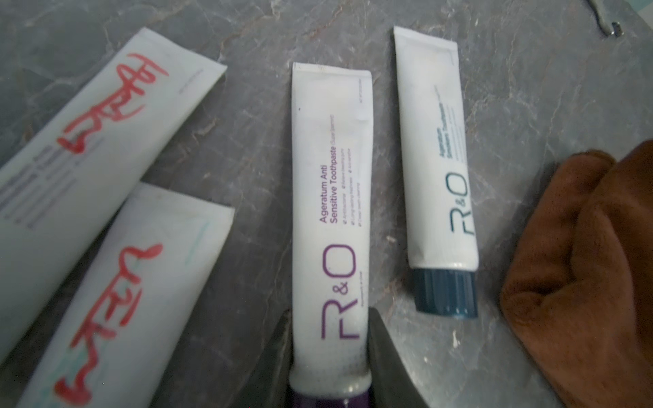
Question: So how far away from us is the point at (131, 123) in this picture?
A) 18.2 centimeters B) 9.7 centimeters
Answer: B) 9.7 centimeters

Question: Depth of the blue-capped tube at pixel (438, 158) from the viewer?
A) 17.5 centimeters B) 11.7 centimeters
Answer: B) 11.7 centimeters

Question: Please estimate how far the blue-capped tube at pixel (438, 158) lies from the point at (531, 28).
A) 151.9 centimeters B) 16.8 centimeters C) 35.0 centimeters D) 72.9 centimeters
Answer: B) 16.8 centimeters

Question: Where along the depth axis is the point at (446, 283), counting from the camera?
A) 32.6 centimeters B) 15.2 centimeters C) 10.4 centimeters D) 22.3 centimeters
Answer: C) 10.4 centimeters

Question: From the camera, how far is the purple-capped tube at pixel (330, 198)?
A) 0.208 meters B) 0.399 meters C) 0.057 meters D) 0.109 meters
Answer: D) 0.109 meters

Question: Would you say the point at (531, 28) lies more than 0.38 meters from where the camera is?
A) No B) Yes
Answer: A) No

